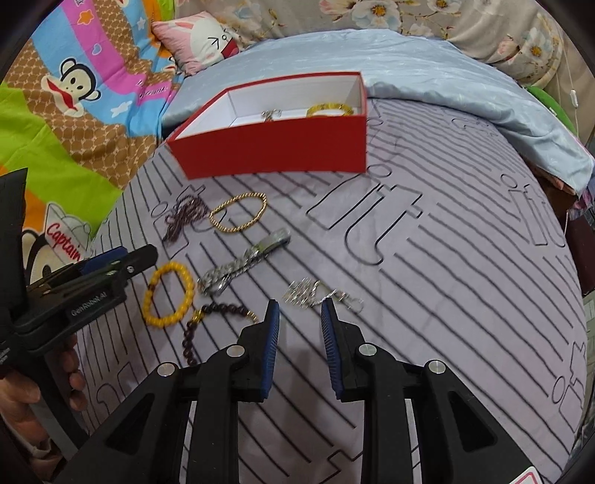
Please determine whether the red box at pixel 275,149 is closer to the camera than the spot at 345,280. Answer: no
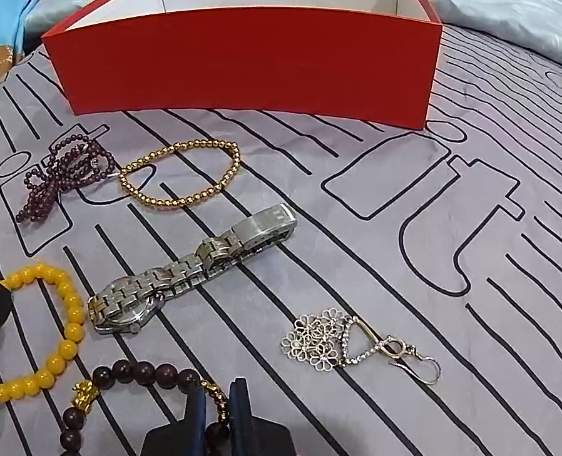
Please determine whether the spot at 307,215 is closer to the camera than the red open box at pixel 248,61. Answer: yes
